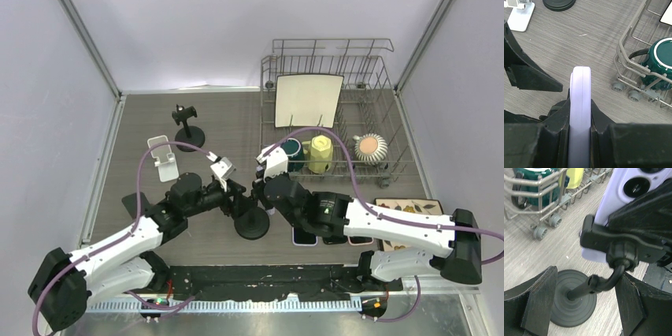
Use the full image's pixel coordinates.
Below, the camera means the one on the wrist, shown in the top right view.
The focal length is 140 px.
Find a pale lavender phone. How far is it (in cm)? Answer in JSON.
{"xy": [580, 106], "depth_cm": 9.1}
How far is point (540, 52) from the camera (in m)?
0.40
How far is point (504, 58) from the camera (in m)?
0.16
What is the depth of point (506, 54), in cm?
15.9
